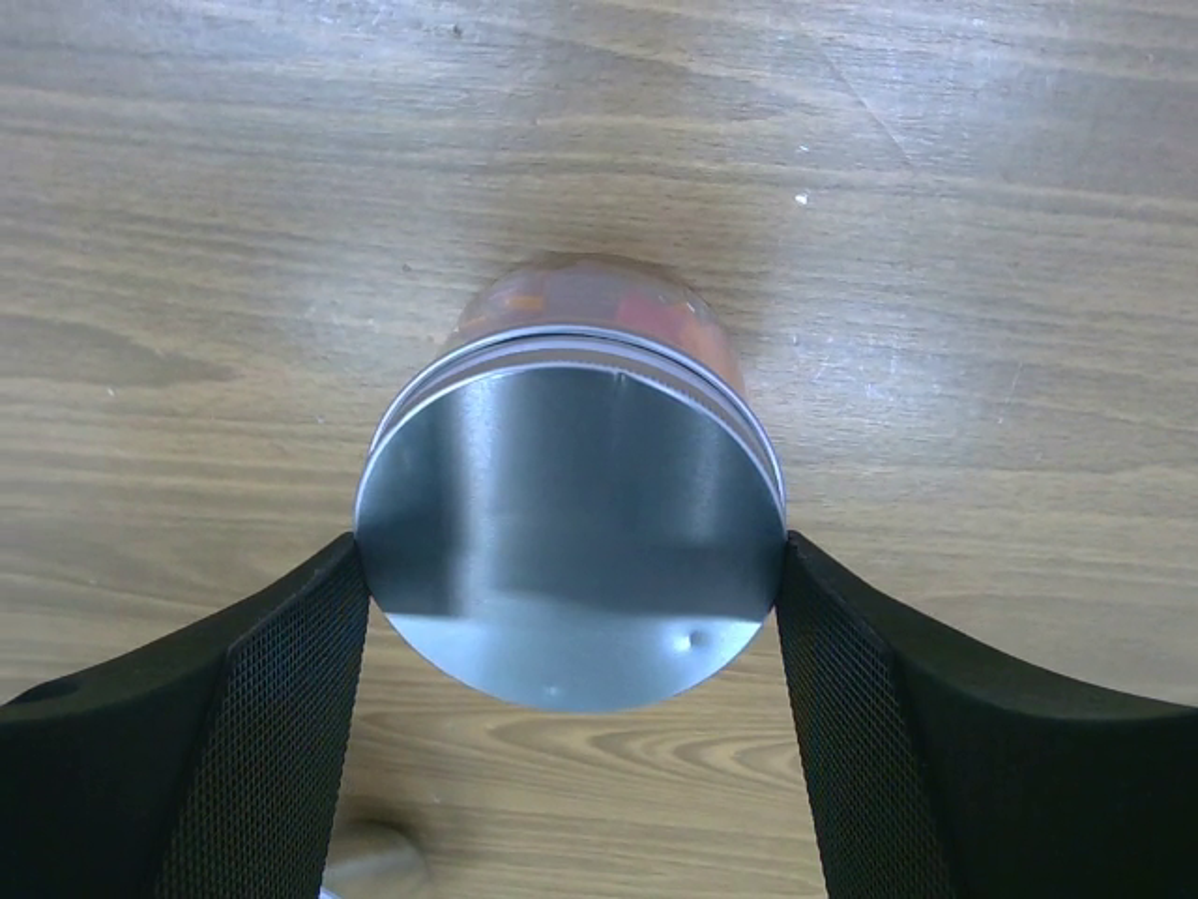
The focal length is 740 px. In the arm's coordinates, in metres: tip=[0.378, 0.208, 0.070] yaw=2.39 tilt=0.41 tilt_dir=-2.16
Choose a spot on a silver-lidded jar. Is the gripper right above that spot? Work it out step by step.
Silver-lidded jar: pixel (571, 506)
Going straight down, the gripper lands at: (574, 550)
Gap right in the picture ≈ 0.002 m
Gap up in the picture ≈ 0.018 m
Picture right, in the arm's axes = (cos(yaw), sin(yaw)) = (cos(2.39), sin(2.39)) = (-0.731, 0.683)
Picture up, in the arm's axes = (-sin(yaw), cos(yaw)) = (-0.683, -0.731)
Move = gap right × picture right + gap up × picture up = 0.002 × (-0.731, 0.683) + 0.018 × (-0.683, -0.731) = (-0.014, -0.012) m
Target = tip + move = (0.378, 0.208) + (-0.014, -0.012) = (0.364, 0.196) m
Distance to move = √((-0.014)² + (-0.012)²) = 0.018 m
Lined up (within 0.02 m)? 0.018 < 0.02, so yes
